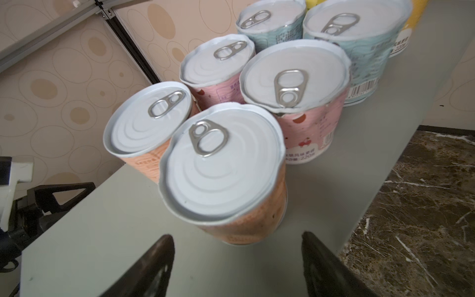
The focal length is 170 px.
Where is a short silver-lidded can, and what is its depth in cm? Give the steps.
Pixel: (269, 21)
Edges: (240, 32), (305, 11)
Size in pixels = √((305 − 240)² + (32 − 11)²) = 68 px
True size ≈ 6.5 cm
Distance from the camera = focal length × true size ÷ size in pixels = 170 × 6.5 ÷ 68 = 16.2 cm
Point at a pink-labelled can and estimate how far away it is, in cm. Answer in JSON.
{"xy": [294, 79], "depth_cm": 11.3}
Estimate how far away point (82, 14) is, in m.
0.560
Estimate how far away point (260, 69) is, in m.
0.130
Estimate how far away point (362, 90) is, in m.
0.151
